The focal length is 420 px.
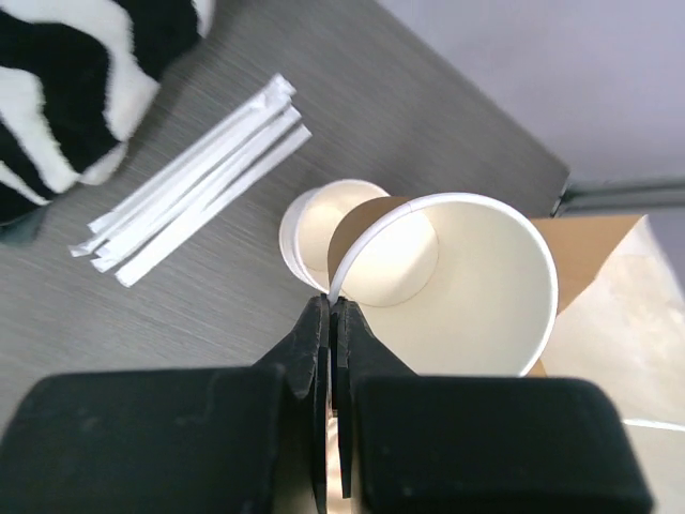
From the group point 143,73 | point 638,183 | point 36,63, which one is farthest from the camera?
point 638,183

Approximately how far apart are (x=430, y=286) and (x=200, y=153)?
0.290 m

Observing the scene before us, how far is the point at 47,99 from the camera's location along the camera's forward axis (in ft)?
0.947

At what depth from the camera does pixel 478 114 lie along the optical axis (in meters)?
0.527

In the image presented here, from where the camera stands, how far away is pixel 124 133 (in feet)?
1.036

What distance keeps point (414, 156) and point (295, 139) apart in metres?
0.145

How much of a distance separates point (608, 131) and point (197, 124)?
1.479ft

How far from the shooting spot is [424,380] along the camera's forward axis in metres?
0.035

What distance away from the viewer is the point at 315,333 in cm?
10.5

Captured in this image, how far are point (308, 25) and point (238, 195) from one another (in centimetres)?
19.8

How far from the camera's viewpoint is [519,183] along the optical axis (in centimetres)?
55.7

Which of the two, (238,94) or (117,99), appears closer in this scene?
(117,99)

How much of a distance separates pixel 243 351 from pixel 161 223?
156mm

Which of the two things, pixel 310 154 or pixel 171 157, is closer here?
pixel 171 157

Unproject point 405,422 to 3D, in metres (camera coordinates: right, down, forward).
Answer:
(0.005, 0.013, 0.032)

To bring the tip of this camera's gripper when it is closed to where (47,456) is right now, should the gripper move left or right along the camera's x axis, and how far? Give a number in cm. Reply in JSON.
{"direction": "left", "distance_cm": 1.9}

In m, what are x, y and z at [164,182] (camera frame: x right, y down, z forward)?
(-0.174, -0.072, 0.404)

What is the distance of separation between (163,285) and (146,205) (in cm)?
8.0

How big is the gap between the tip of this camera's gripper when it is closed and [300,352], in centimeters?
5.8

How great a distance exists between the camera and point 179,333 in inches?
16.60

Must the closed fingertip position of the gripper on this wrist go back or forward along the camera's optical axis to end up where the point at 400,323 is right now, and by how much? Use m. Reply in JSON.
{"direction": "forward", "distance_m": 0.062}

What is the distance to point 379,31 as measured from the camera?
18.63 inches

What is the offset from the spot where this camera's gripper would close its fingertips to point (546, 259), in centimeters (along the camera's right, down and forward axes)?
(7.7, -1.7, 0.4)

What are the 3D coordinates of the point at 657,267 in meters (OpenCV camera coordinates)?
(0.228, 0.008, 0.302)

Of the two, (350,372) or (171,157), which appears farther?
(171,157)

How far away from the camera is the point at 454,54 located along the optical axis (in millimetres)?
485

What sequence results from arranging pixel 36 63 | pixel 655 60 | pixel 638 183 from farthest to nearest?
pixel 638 183 → pixel 655 60 → pixel 36 63
